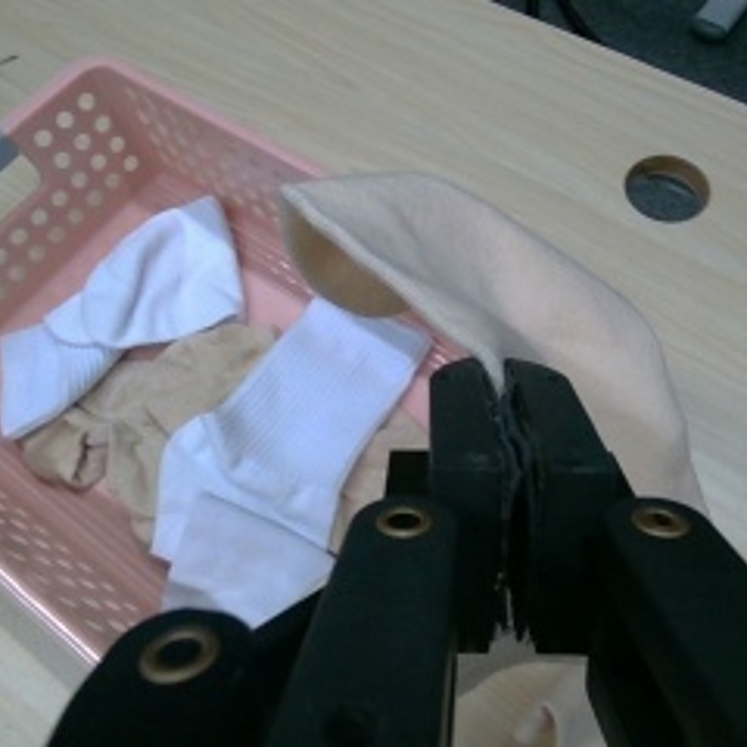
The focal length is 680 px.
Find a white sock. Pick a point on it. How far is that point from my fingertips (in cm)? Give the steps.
Where the fingertips would meet: at (488, 412), depth ≈ 11.2 cm
White sock: at (163, 291), depth ≈ 36.7 cm
Ahead = object depth − fingertip depth = 36.7 − 11.2 = 25.5 cm
Right of the fingertips ≈ -15.6 cm
Down from the fingertips ≈ -5.1 cm
Straight-line distance = √(ahead² + right² + down²) = √(25.5² + (-15.6)² + (-5.1)²) = 30.3 cm
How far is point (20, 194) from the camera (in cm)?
42.5
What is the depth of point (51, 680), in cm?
30.6
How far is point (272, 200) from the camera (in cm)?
35.7
